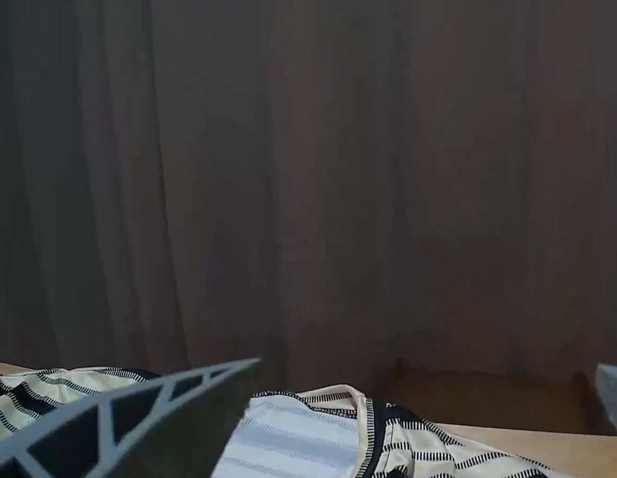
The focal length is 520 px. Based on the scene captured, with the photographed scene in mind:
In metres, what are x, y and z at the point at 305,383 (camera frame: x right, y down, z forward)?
(-0.014, 0.308, 1.116)

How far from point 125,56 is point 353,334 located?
692 millimetres

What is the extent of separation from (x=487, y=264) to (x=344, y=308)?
29.6 centimetres

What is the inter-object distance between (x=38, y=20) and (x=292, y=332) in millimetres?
813

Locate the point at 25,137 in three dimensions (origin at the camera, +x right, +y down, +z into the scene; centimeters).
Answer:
(-60.7, -21.3, 113.8)

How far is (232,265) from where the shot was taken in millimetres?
1078

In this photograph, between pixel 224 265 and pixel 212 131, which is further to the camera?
pixel 224 265

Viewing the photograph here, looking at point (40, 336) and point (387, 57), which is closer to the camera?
point (387, 57)

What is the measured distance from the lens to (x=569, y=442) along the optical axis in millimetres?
315

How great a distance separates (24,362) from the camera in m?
1.345

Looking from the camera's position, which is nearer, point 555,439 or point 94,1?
point 555,439

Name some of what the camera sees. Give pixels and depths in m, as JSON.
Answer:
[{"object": "neckline", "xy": [302, 465], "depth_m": 0.327}]

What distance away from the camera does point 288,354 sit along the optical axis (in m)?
1.105

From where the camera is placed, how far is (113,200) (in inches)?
43.61

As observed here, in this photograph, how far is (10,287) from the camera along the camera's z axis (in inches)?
50.45

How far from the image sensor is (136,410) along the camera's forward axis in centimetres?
8.9

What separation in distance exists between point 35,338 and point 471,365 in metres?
1.029

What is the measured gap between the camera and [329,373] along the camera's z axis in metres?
1.090
